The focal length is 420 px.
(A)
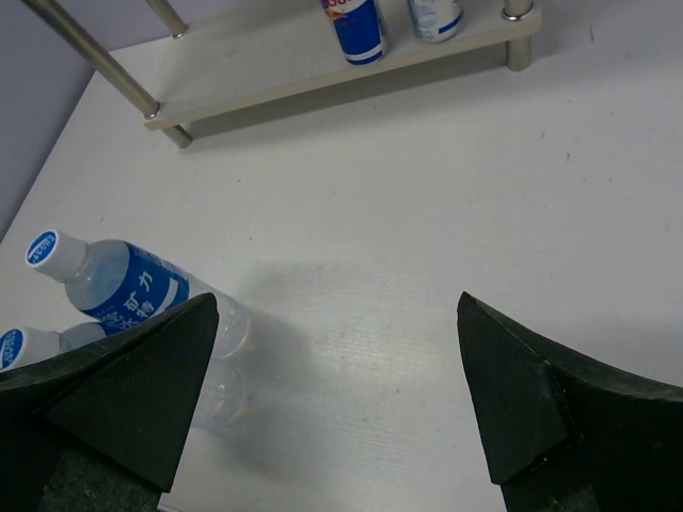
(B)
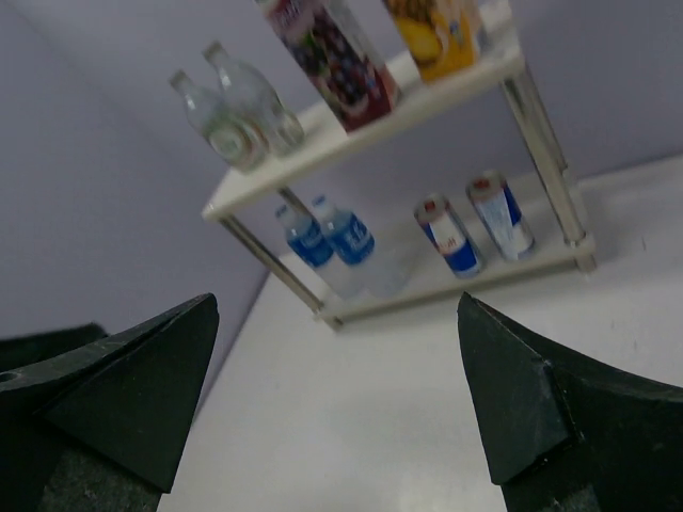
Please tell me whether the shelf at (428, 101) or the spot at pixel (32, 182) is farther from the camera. The spot at pixel (32, 182) is further away.
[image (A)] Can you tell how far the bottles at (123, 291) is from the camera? The depth is 302 mm.
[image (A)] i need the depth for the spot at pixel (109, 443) About 85 mm.
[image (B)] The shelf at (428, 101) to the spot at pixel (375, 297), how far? 371 mm or so.
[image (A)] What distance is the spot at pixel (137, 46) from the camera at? Somewhere near 793 mm.
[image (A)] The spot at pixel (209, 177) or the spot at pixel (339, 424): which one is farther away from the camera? the spot at pixel (209, 177)
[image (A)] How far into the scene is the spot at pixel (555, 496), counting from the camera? Its depth is about 79 mm.
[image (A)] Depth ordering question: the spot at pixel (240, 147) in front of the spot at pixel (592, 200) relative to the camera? no
